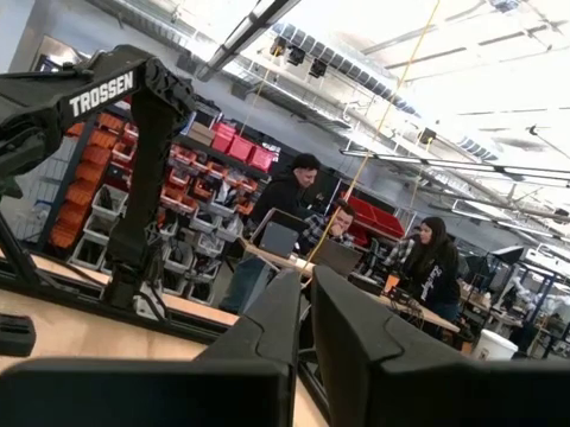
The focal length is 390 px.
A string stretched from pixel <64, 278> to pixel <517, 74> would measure 4004 mm.
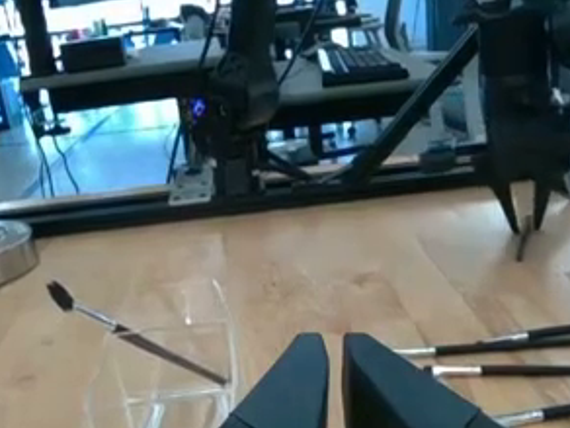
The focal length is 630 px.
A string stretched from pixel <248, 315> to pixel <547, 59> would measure 322 mm.
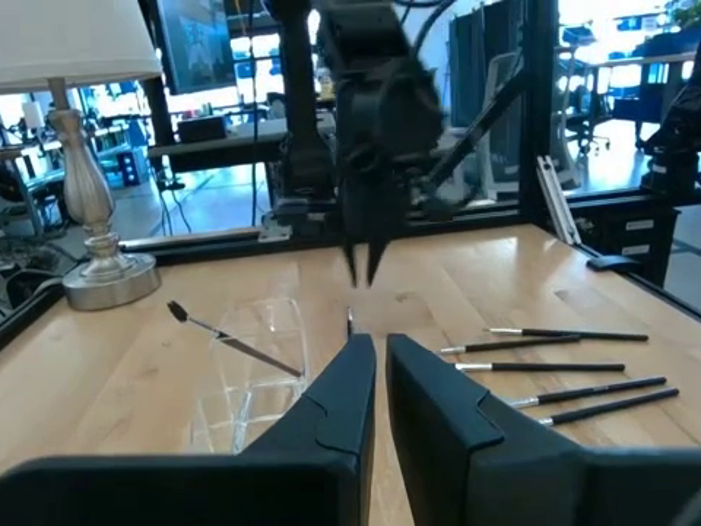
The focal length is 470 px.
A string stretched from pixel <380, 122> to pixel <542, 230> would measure 480 mm.
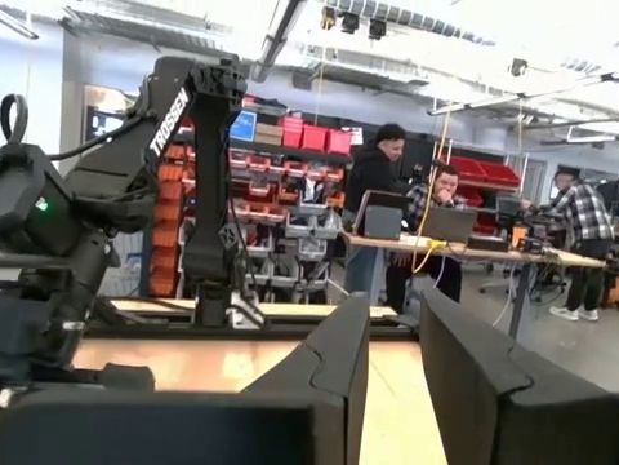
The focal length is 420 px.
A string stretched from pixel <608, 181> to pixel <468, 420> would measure 5579 mm.
